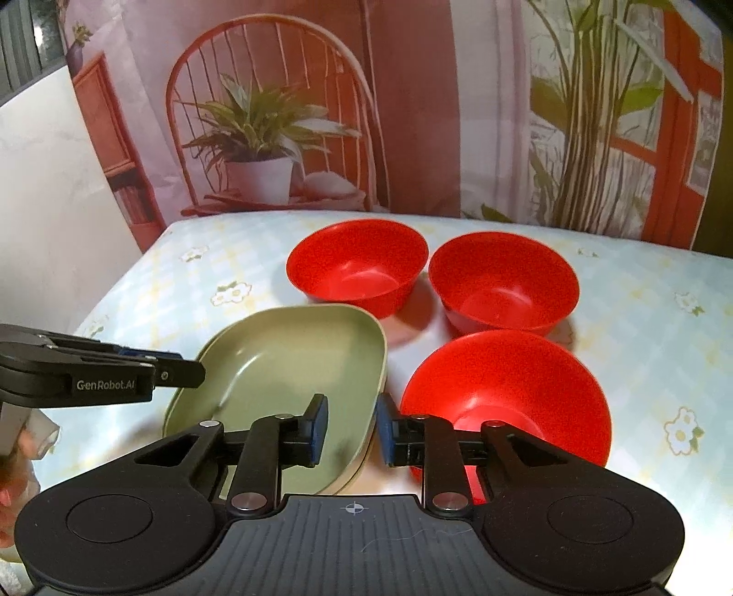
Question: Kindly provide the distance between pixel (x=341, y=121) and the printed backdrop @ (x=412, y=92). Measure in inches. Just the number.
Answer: 4.4

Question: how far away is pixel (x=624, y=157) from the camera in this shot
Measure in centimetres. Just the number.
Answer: 29.3

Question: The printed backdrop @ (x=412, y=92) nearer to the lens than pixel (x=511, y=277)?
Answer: No

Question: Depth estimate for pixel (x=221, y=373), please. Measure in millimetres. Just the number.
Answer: 217

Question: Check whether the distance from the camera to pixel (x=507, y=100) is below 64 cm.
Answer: Yes

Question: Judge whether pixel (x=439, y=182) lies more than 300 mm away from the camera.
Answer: Yes

